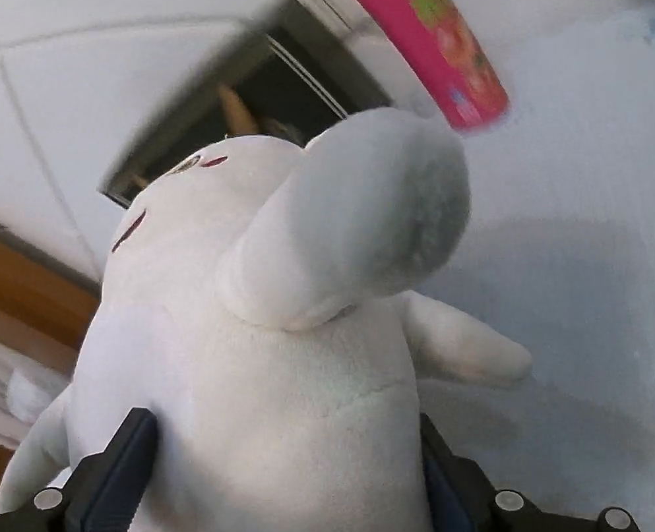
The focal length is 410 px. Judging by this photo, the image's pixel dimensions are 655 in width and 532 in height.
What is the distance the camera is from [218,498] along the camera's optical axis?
0.292 feet

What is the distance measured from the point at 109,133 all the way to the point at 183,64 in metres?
0.177

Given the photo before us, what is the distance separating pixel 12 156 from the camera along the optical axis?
1.815ft

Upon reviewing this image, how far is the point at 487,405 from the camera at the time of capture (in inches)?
8.55

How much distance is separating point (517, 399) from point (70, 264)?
36.96 inches

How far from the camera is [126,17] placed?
38.4 cm

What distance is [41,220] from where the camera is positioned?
69.6cm

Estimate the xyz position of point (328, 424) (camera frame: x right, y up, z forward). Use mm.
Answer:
(1, -37, 92)

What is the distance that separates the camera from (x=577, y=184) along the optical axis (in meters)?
0.251

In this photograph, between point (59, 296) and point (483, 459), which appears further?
point (59, 296)

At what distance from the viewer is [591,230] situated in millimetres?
228

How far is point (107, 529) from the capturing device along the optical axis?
0.216ft

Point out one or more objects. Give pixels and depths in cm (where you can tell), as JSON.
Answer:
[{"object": "pink snack can", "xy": [427, 30], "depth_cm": 28.4}, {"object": "pale blue cloth", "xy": [652, 320]}]

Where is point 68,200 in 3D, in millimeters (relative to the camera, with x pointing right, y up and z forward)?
(-477, 134, 649)

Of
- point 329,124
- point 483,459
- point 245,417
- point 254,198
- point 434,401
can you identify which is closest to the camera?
point 245,417

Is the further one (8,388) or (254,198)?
(8,388)

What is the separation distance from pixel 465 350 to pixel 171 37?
1.548ft

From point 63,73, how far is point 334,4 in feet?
1.232
